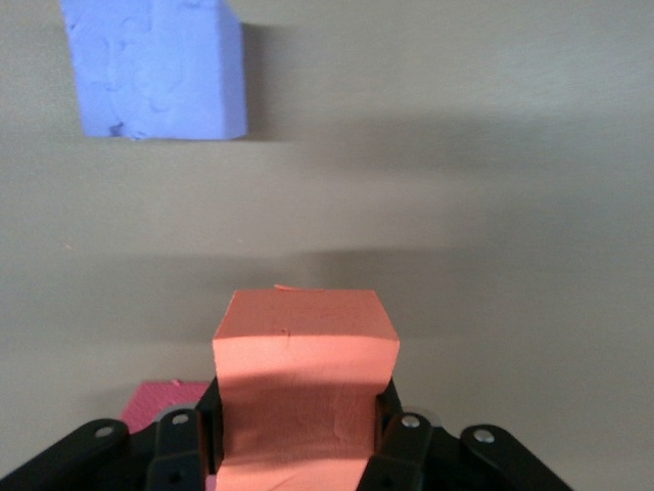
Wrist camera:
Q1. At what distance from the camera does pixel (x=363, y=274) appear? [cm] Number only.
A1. 26.0

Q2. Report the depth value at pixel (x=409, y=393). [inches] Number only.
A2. 11.5

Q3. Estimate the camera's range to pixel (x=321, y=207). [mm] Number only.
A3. 245

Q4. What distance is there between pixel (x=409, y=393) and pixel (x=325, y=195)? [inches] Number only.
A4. 6.3

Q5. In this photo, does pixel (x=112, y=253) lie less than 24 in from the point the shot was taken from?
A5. yes

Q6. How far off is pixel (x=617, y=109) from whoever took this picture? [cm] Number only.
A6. 23.2

